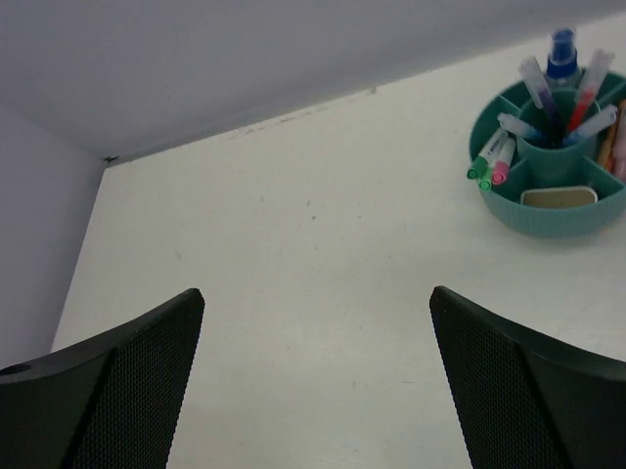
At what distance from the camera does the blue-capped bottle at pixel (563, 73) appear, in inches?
I'd estimate 12.8in.

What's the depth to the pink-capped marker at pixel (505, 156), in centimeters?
It's roughly 35.9cm from the lens.

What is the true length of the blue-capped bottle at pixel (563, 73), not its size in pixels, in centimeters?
It comes to about 4.6cm.

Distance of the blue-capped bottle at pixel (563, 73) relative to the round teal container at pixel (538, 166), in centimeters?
Roughly 7.9cm.

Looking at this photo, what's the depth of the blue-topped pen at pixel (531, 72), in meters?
Approximately 0.315m.

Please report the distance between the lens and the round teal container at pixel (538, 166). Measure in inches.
I'd estimate 13.5in.

